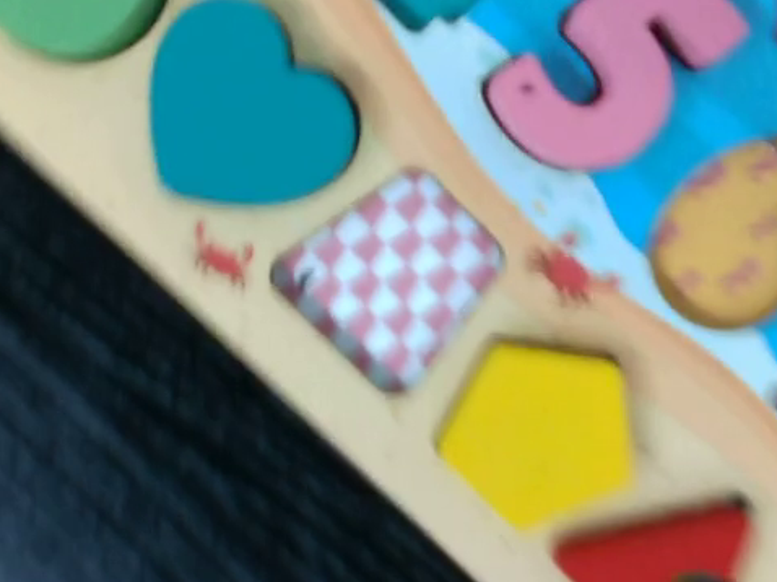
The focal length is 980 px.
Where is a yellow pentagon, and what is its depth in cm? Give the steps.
Location: (540, 434)
Edges: (445, 422), (634, 454)
Apparent span = sqrt((634 - 445)**2 + (454 - 422)**2) = 192 px
True span ~ 3.6 cm
Distance = focal length * true span / apparent span = 980 * 3.6 / 192 = 18.4 cm
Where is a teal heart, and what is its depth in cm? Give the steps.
Location: (246, 109)
Edges: (150, 100), (353, 100)
Apparent span = 353 - 150 = 203 px
True span ~ 3.6 cm
Distance = focal length * true span / apparent span = 980 * 3.6 / 203 = 17.4 cm
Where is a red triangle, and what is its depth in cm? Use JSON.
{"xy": [647, 564], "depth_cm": 19.2}
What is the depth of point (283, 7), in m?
0.18
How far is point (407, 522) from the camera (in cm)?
19.3
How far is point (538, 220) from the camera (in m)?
0.18
